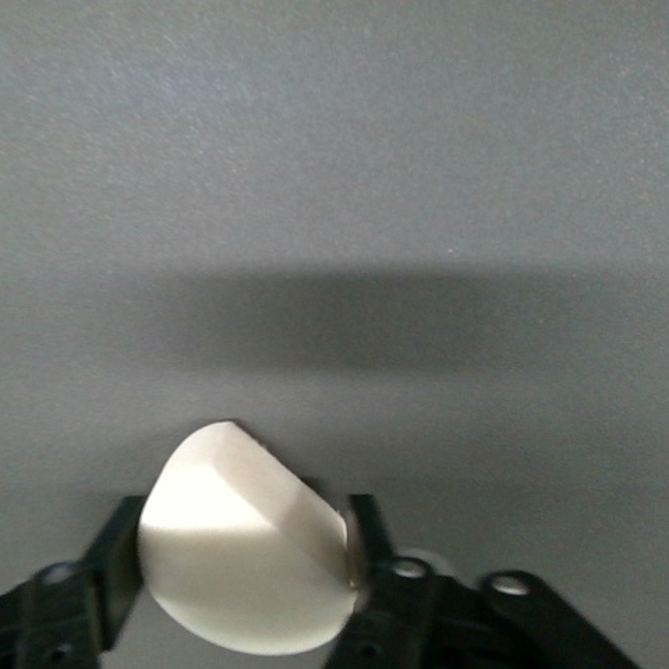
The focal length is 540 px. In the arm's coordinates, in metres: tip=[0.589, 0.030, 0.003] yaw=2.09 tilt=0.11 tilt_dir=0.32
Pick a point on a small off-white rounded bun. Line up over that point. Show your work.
Small off-white rounded bun: pixel (240, 563)
Spot straight below the gripper: (250, 544)
Offset right in the picture ≈ 0.000 m
Offset up in the picture ≈ 0.012 m (as if seen from straight overhead; perspective puts the point's pixel below the landing spot)
Picture right, in the arm's axes = (cos(yaw), sin(yaw)) = (cos(2.09), sin(2.09)) = (-0.496, 0.868)
Picture up, in the arm's axes = (-sin(yaw), cos(yaw)) = (-0.868, -0.496)
Move = offset right × picture right + offset up × picture up = 0.000 × (-0.496, 0.868) + 0.012 × (-0.868, -0.496) = (-0.010, -0.006) m
Target = tip + move = (0.589, 0.030) + (-0.010, -0.006) = (0.579, 0.024) m
Distance to move = √((-0.010)² + (-0.006)²) = 0.012 m
Already lined up (within 0.02 m)? 0.012 < 0.02, so yes
